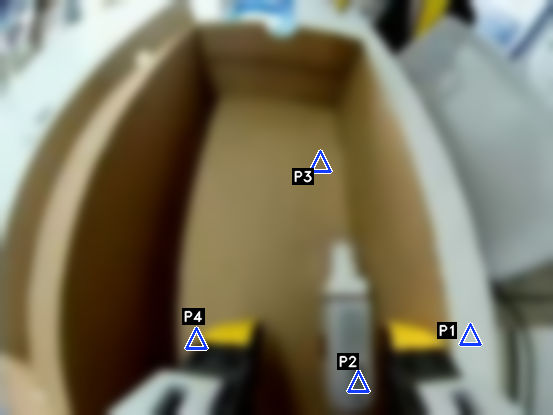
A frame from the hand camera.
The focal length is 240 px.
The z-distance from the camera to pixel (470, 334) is 5.7 inches.
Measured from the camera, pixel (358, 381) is 4.1 inches away.
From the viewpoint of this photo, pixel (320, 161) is 8.4 inches away.
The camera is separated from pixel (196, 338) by 5.4 inches.
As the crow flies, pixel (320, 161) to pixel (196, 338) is 6.9 inches.
